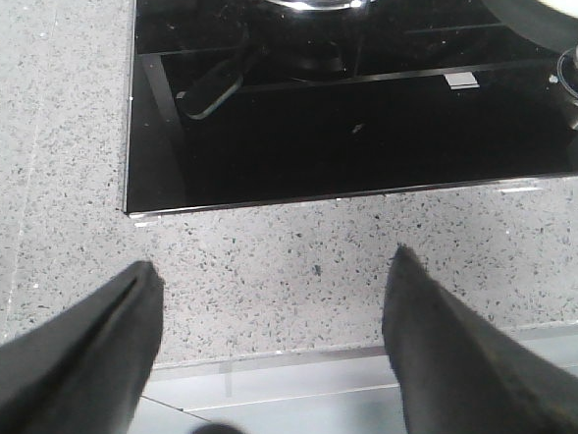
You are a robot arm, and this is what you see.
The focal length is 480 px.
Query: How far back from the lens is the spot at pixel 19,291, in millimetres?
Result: It's about 269 mm away.
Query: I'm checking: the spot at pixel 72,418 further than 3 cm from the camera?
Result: yes
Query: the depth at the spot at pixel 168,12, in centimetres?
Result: The camera is 36 cm from the spot at pixel 168,12.
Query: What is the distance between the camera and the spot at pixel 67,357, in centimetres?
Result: That's 7 cm.
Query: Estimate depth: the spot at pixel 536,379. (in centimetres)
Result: Maybe 7 cm.
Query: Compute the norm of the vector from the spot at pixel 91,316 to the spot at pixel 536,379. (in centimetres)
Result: The distance is about 7 cm.
